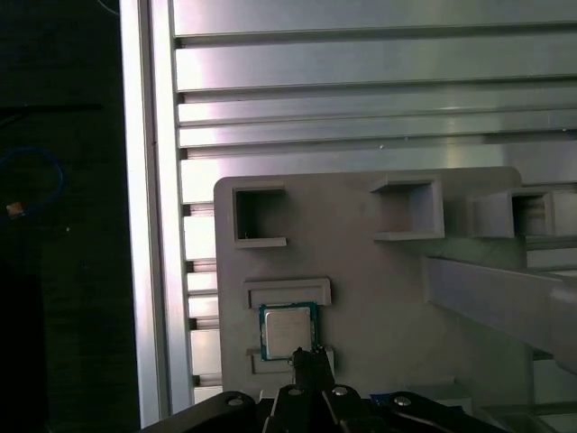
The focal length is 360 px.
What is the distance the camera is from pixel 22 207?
1.081 meters

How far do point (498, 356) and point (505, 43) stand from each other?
8.97 inches

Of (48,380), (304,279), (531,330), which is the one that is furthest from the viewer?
(48,380)

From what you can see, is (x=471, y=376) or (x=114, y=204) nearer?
(x=471, y=376)

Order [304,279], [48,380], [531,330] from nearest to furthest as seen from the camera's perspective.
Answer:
[531,330], [304,279], [48,380]

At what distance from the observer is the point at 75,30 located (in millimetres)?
1106

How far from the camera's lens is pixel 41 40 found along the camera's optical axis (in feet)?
3.618

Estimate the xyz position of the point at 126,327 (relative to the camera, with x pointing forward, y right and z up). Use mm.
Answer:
(1075, -492, -325)

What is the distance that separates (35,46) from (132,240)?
1.226 metres

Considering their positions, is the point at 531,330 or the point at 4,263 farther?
the point at 4,263

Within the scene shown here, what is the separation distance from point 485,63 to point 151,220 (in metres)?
0.268

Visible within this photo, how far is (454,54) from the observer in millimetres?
259

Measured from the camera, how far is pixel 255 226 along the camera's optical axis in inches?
9.65

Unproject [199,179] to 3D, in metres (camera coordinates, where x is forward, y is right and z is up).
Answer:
(0.251, -0.063, 0.029)

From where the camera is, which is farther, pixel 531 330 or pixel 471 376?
pixel 471 376

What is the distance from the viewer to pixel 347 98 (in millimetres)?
256

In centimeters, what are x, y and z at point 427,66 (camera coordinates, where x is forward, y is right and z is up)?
(25.8, 10.2, 11.3)

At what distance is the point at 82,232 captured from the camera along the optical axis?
3.551 feet

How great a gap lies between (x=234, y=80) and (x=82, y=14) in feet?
3.889

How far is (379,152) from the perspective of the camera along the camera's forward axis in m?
0.255

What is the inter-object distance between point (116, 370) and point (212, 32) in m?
1.107

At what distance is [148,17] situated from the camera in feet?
0.838

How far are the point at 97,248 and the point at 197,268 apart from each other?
0.980 m
